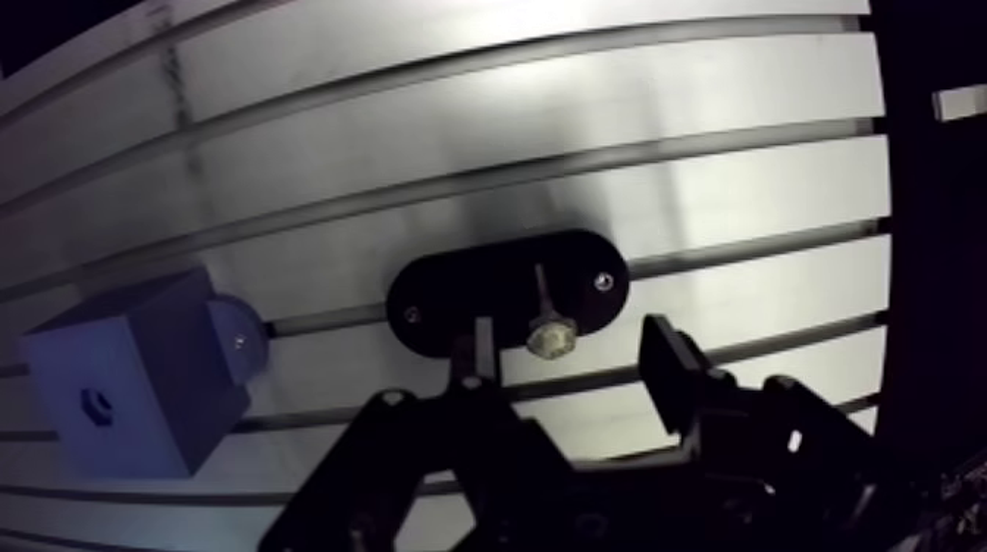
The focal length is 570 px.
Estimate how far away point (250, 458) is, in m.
0.28
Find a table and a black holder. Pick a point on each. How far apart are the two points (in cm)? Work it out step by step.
Table: pixel (441, 131), depth ≈ 22.7 cm
Black holder: pixel (448, 294), depth ≈ 23.4 cm
Gap across the image ≈ 6.7 cm
Depth gap = 23.4 - 22.7 = 0.7 cm
Distance = sqrt(gap across the image^2 + depth gap^2) = sqrt(6.7^2 + 0.7^2) = 6.7 cm
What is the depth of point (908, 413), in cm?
25.3
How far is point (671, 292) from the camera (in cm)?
24.2
